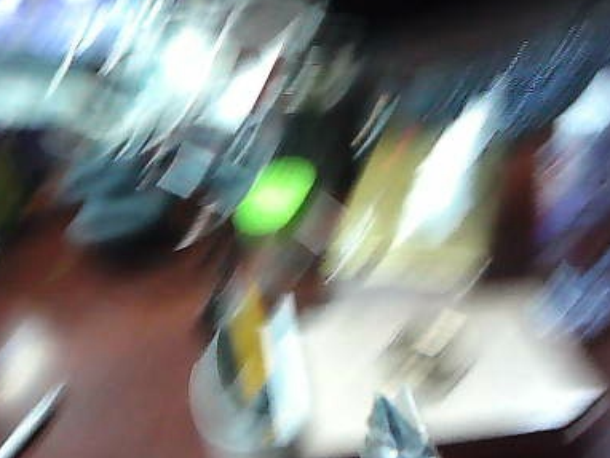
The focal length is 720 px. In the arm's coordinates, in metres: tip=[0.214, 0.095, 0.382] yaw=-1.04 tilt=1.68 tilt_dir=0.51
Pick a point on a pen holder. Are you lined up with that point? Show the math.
Pen holder: pixel (253, 422)
Where the gripper would land if it went straight down: below the picture
Offset right in the picture ≈ -0.020 m
Offset up in the picture ≈ 0.216 m
Picture right, in the arm's axes = (cos(yaw), sin(yaw)) = (cos(-1.04), sin(-1.04)) = (0.506, -0.862)
Picture up, in the arm's axes = (-sin(yaw), cos(yaw)) = (0.862, 0.506)
Move = offset right × picture right + offset up × picture up = -0.020 × (0.506, -0.862) + 0.216 × (0.862, 0.506) = (0.176, 0.127) m
Goal = tip + move = (0.214, 0.095) + (0.176, 0.127) = (0.390, 0.222) m
Length of the move = √(0.176² + 0.127²) = 0.217 m
Lined up (within 0.02 m)? 0.217 ≥ 0.02, so no
